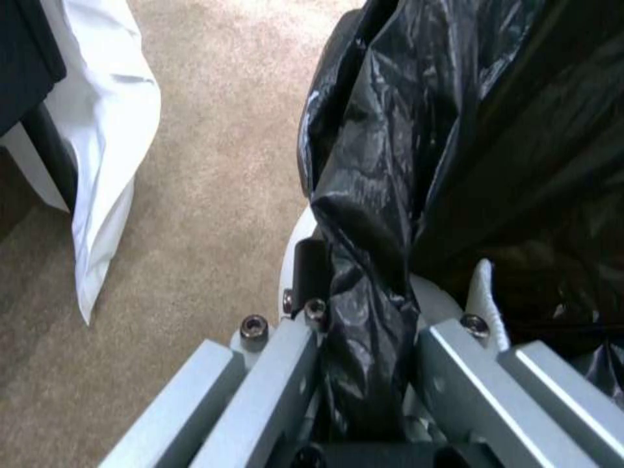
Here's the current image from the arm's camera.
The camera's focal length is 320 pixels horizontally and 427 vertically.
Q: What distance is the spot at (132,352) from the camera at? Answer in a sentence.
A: The camera sees the spot at (132,352) at a depth of 38 cm.
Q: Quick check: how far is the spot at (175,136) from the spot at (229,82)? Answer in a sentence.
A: From the spot at (175,136) to the spot at (229,82) it is 16 cm.
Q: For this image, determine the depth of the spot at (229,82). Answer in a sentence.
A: The spot at (229,82) lies at roughly 64 cm from the camera.
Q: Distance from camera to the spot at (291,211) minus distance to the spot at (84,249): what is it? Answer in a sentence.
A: The spot at (291,211) is farther from the camera than the spot at (84,249) by 15 cm.
